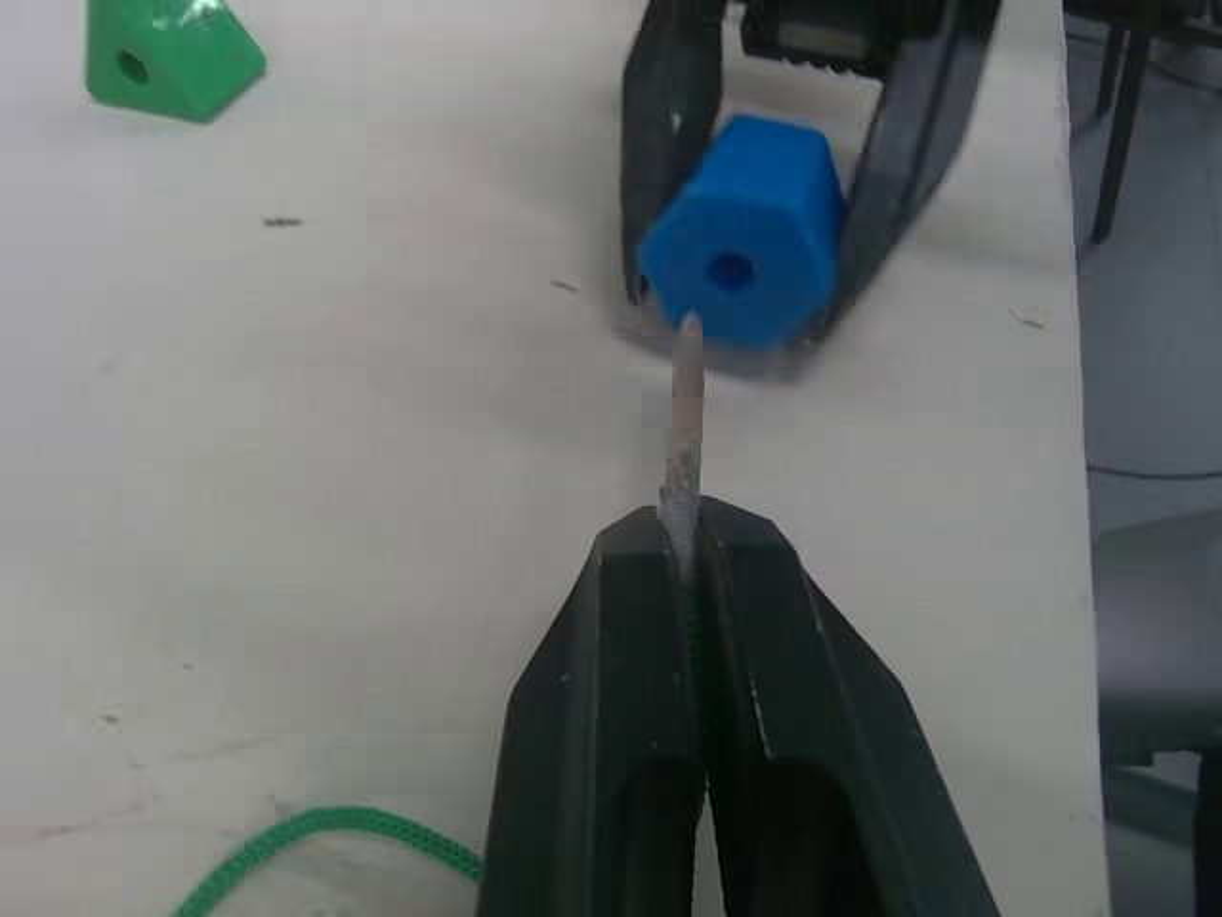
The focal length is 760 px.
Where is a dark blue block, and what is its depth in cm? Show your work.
Location: (741, 226)
Edges: (686, 186), (834, 290)
Size in pixels = sqrt((834 - 686)^2 + (290 - 186)^2) = 181 px
Physical size: about 3.1 cm
Distance = focal length * physical size / size in pixels = 760 * 3.1 / 181 = 13.0 cm
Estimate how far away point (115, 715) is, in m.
0.11
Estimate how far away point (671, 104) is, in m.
0.14
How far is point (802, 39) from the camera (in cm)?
15.2
